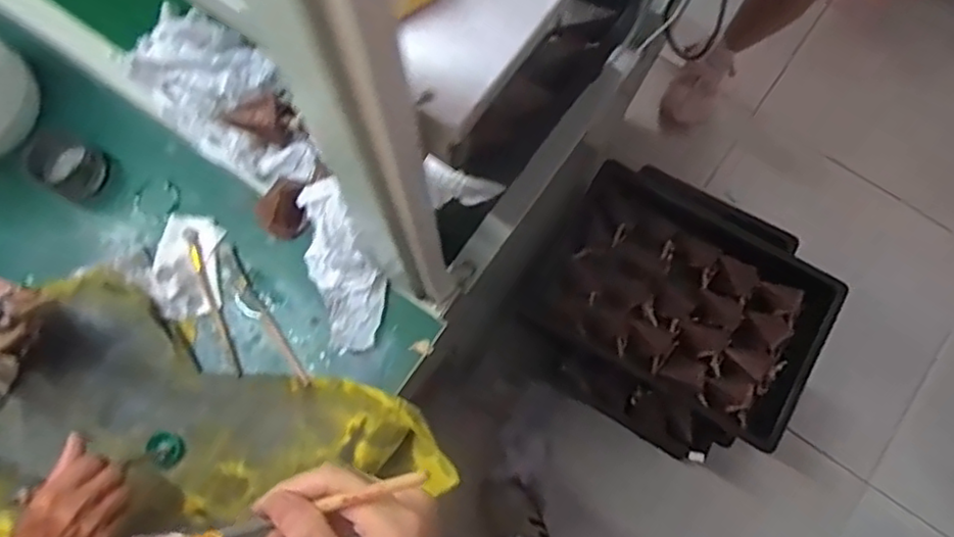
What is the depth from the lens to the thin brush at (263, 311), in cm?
72.0
